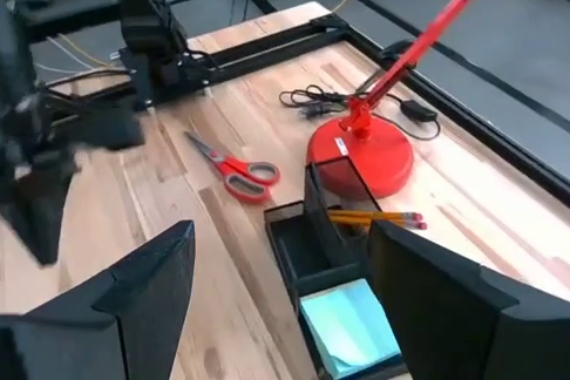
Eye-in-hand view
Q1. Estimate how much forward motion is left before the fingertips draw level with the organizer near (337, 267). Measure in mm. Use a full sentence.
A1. Along where the gripper points, the separation between its tips and the organizer near (337, 267) is 243 mm.

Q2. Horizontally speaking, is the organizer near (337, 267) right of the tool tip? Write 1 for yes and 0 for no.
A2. 1

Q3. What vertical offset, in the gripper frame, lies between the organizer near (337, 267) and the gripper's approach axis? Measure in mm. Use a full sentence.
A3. According to the wrist camera, the organizer near (337, 267) sits relative to the claw's center line at 183 mm down.

